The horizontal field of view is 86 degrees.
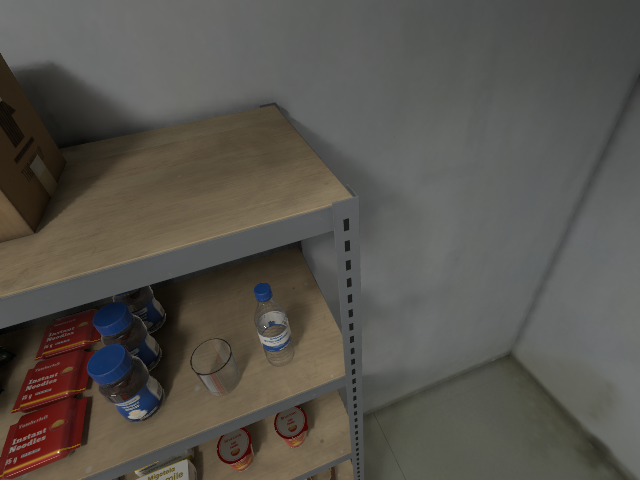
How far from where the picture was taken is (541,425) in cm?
184.6

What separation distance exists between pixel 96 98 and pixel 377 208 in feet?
2.51

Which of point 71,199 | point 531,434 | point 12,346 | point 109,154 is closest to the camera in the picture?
point 71,199

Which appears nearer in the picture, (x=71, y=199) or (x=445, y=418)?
(x=71, y=199)

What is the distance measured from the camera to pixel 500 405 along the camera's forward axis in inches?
76.51

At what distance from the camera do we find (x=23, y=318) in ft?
1.26

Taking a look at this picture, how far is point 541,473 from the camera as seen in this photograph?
1.68 m

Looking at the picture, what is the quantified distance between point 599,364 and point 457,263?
34.99 inches

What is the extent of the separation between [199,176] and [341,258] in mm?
257

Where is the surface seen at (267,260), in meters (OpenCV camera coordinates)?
(-0.155, 0.060, 1.008)

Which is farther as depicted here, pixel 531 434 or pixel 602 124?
pixel 531 434

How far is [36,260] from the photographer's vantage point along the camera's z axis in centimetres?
40.6

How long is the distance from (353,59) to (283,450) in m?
1.07

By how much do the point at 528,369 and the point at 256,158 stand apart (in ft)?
7.22

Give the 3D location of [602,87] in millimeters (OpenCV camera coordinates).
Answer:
(917, -495, 1111)

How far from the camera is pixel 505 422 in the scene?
6.145ft

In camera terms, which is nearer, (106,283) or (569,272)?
(106,283)

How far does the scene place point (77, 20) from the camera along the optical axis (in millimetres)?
592

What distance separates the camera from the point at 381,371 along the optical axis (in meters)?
1.73

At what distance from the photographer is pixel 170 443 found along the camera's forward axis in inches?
25.11

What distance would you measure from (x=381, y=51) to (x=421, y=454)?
189.0 centimetres

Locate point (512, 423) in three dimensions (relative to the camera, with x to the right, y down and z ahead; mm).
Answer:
(1050, 1001, 1866)

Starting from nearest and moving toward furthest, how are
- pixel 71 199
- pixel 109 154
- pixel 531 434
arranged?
pixel 71 199 < pixel 109 154 < pixel 531 434
